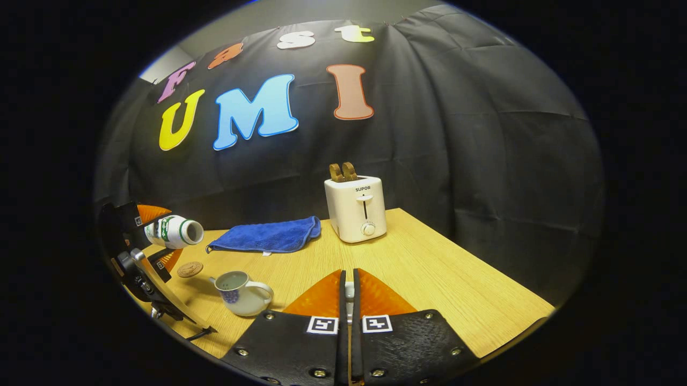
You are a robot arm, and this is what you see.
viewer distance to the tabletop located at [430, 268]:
25 cm
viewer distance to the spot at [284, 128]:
57 cm
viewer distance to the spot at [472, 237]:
43 cm
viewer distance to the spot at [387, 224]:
51 cm
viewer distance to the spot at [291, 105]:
56 cm
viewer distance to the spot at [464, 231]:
47 cm
